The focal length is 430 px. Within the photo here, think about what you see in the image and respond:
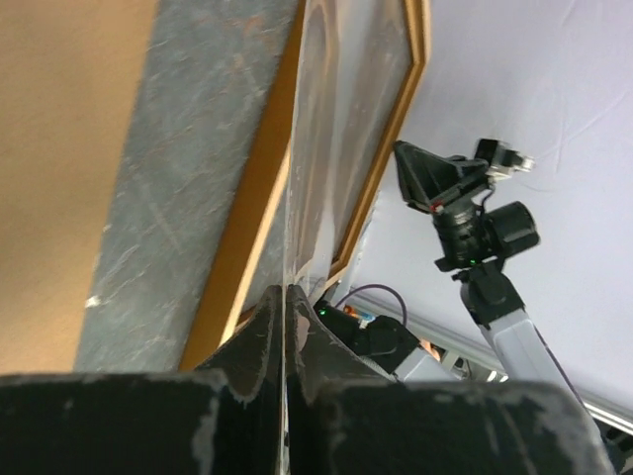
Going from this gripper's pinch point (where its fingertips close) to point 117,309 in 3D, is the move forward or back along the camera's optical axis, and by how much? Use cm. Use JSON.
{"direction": "forward", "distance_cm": 2.2}

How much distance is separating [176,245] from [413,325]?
784mm

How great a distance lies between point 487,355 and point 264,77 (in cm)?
87.0

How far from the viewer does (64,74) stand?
0.102 metres

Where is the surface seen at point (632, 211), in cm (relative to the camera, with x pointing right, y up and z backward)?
(47.0, 3.9, -66.3)

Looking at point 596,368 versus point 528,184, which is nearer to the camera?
point 528,184

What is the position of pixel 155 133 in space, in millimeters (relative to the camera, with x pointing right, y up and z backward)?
(-58, 38, -150)

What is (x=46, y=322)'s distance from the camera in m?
0.128

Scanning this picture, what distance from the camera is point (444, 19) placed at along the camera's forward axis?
60.8 centimetres

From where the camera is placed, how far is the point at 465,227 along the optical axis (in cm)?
58.0

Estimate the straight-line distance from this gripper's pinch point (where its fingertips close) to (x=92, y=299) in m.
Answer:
0.072

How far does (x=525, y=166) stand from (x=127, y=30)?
2.047 feet

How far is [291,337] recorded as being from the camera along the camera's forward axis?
9.5cm

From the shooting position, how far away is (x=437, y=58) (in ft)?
2.100

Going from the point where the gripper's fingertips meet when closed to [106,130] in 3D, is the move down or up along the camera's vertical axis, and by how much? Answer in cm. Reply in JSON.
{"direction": "up", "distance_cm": 5.0}

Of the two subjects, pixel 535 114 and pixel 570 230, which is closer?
pixel 535 114

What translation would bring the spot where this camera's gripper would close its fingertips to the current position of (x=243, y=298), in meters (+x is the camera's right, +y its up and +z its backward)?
(-0.031, -0.017, -0.099)

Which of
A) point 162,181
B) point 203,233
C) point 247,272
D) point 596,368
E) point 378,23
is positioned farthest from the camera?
point 596,368

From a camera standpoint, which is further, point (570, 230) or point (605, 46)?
point (570, 230)

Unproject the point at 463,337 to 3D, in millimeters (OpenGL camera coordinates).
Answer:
(312, -215, -933)

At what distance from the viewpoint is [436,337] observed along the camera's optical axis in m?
0.905

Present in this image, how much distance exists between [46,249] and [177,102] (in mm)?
70

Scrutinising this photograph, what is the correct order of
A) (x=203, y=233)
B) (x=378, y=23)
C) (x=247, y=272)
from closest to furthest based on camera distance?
(x=203, y=233)
(x=247, y=272)
(x=378, y=23)

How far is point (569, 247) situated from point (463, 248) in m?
0.250

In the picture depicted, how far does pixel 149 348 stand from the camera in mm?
210

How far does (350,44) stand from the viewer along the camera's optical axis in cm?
32.3

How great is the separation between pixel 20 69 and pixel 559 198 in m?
0.746
